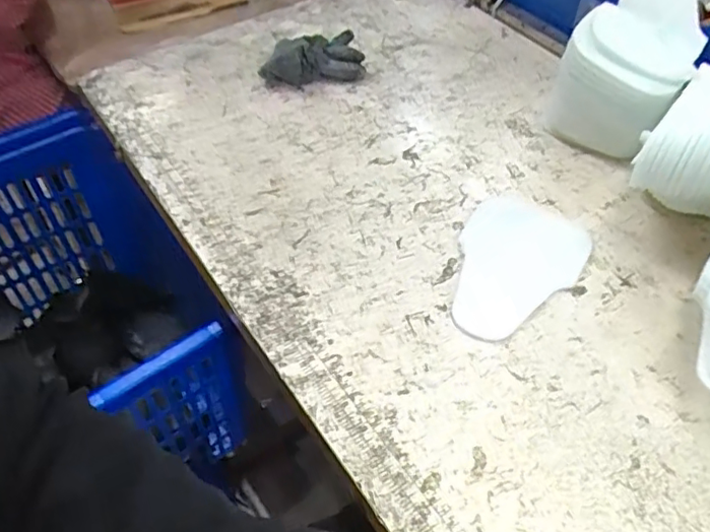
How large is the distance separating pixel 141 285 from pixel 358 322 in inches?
27.44

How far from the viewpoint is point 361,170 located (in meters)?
0.66

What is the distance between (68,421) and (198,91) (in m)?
0.55

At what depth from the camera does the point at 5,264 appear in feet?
3.18

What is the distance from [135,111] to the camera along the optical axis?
0.74 metres

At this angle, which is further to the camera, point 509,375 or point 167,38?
point 167,38

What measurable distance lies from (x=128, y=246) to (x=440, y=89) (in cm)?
62.7

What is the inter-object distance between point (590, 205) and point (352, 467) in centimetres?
36.6

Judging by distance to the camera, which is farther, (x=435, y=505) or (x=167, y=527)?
(x=435, y=505)

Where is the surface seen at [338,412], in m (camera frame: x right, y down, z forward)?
(-0.013, 0.114, 0.472)

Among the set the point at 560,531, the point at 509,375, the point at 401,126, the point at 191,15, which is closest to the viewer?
the point at 560,531

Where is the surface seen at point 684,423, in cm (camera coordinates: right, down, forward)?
(25.3, 12.1, 46.6)

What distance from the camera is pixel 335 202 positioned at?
0.62 meters

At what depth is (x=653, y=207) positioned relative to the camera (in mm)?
619

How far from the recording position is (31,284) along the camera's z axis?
3.371 ft

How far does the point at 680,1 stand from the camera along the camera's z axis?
63.2cm

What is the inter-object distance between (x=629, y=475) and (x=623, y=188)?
1.045ft

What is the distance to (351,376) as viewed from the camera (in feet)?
1.62

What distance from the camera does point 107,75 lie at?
77.2cm

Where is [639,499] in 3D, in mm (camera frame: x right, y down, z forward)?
(202, 165, 430)

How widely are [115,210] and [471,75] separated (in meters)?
0.63

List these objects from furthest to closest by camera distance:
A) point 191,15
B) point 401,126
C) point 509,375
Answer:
point 191,15, point 401,126, point 509,375

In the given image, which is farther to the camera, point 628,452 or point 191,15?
point 191,15
